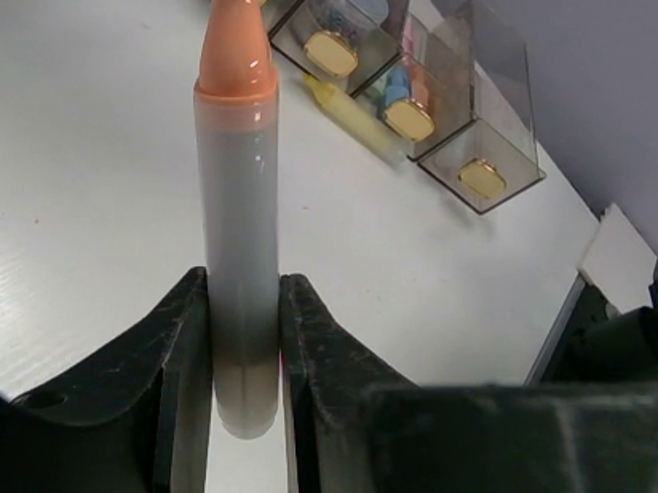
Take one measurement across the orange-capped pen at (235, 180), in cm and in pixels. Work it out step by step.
Actual size ~ 1.4 cm
Endpoints: (200, 180), (277, 180)
Apparent size = 277 - 200 = 77 px
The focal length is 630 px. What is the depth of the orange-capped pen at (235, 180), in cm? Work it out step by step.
Depth = focal length * actual size / apparent size = 630 * 1.4 / 77 = 11.5 cm
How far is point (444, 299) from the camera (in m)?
0.445
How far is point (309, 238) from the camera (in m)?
0.390
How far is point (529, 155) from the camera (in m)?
0.524
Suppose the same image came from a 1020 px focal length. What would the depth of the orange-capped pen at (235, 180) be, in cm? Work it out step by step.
Depth = focal length * actual size / apparent size = 1020 * 1.4 / 77 = 18.5 cm
